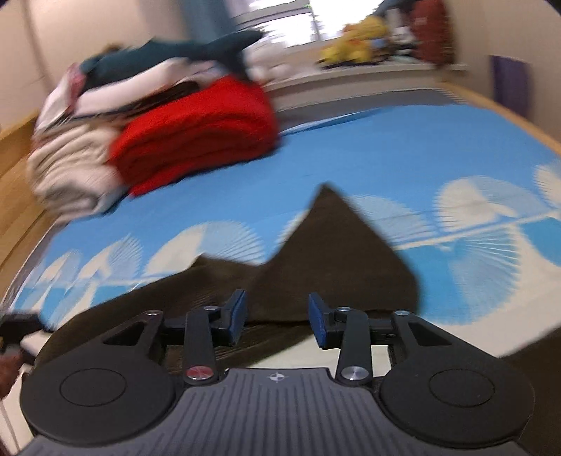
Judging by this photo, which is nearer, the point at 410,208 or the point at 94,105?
the point at 410,208

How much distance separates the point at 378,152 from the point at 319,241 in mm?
385

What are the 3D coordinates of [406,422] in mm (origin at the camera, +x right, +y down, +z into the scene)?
(26, 38, 38)

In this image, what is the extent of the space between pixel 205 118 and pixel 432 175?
0.617 metres

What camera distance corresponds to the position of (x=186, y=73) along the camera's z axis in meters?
0.764

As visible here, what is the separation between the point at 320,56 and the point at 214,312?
163.5 centimetres

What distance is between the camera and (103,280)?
551 millimetres

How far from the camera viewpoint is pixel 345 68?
1.029 meters

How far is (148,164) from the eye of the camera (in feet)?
2.598

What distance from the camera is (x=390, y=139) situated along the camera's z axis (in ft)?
2.216

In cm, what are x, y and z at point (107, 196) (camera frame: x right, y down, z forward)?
(-64.1, -14.9, 83.4)

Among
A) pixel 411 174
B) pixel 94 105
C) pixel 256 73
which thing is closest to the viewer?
pixel 411 174

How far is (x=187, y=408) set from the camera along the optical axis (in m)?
0.044

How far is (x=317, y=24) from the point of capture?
150.7 centimetres

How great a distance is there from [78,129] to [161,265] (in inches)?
29.75

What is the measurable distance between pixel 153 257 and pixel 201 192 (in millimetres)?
258

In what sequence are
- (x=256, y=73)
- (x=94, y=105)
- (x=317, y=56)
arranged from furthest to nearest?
(x=317, y=56)
(x=256, y=73)
(x=94, y=105)

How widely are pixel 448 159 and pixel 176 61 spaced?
0.907 meters

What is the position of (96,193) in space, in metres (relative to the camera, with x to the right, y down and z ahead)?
(-0.673, -0.158, 0.799)

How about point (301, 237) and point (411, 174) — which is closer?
point (301, 237)

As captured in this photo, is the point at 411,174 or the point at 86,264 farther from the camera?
the point at 86,264

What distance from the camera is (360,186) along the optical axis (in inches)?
21.51

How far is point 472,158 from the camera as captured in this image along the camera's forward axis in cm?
50.8
